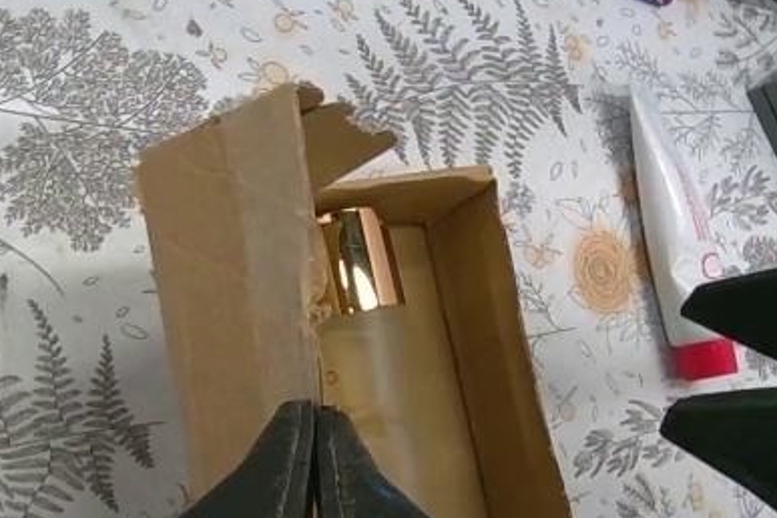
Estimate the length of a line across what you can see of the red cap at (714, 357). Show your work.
Real size ≈ 2.8 cm
Endpoints: (680, 366), (736, 353)
Size in the image = sqrt((736 - 680)^2 + (366 - 353)^2) = 57 px
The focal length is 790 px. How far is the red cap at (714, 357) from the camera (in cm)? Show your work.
Distance from the camera = focal length * real size / size in the image = 790 * 2.8 / 57 = 38.8 cm
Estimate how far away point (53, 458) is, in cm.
26.5
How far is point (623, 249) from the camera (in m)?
0.411
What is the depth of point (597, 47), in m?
0.424
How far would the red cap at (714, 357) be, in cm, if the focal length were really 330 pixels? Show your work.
Distance from the camera = focal length * real size / size in the image = 330 * 2.8 / 57 = 16.2 cm
